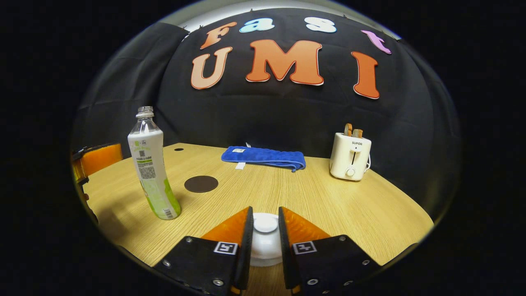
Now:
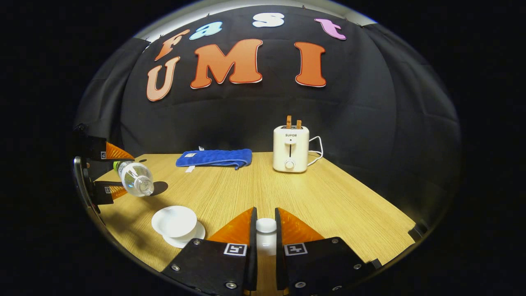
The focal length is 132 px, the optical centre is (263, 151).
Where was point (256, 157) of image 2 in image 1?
[308, 161]
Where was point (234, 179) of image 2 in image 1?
[295, 182]
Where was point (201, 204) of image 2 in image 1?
[269, 208]
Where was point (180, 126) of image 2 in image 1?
[228, 119]
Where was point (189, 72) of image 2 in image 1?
[244, 64]
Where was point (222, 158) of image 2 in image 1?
[278, 158]
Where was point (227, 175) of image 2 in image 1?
[285, 177]
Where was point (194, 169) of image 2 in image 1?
[246, 166]
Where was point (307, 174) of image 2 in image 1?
[362, 183]
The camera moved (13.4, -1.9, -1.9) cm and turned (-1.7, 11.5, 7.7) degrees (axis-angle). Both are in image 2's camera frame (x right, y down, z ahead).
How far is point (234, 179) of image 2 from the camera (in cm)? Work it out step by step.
Match in image 1: (295, 182)
Lens distortion: too large to triangulate
Depth ≈ 43.6 cm
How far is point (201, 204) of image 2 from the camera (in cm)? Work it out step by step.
Match in image 1: (269, 208)
Lens distortion: too large to triangulate
Depth ≈ 28.2 cm
